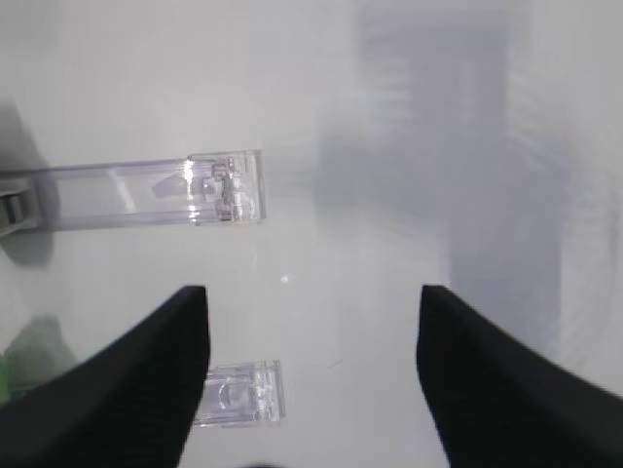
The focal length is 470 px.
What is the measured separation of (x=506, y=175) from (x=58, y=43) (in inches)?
9.39

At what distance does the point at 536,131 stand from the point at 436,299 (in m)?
0.18

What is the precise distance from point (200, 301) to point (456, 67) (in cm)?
18.9

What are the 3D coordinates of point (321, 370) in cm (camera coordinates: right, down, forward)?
(0.4, 9.0, 28.4)

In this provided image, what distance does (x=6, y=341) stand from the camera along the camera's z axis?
27.8cm

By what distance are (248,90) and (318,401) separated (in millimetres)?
185

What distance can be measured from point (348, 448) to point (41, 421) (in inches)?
10.53

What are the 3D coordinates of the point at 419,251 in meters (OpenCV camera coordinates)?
(0.059, 0.018, 0.266)

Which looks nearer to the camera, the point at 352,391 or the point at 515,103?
the point at 515,103

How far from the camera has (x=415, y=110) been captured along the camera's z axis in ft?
0.81

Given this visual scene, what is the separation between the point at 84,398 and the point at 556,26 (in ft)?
0.84

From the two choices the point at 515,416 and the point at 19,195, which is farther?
the point at 19,195

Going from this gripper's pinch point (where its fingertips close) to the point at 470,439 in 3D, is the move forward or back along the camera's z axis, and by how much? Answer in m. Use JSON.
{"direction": "back", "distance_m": 0.034}

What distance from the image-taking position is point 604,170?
25.5cm

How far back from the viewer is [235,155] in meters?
0.25

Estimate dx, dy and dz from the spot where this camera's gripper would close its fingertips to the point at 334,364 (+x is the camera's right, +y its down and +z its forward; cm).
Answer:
(1.2, 6.1, 16.0)

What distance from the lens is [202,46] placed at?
237 millimetres

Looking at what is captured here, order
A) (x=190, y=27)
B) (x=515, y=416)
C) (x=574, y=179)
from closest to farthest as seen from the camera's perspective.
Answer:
(x=515, y=416)
(x=190, y=27)
(x=574, y=179)

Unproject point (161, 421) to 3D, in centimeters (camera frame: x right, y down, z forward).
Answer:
(-2.8, 3.8, 8.9)

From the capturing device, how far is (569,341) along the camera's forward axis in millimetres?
281

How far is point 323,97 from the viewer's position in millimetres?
244

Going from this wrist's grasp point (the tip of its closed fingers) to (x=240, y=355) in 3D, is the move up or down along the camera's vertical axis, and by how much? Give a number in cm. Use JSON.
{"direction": "down", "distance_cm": 5.5}

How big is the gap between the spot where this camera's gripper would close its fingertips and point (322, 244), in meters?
0.14

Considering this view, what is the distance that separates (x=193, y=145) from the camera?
25.0 cm

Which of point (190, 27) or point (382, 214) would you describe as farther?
point (382, 214)

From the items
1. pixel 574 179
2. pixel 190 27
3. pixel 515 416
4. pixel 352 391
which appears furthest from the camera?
pixel 352 391

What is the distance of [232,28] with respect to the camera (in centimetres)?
23.5
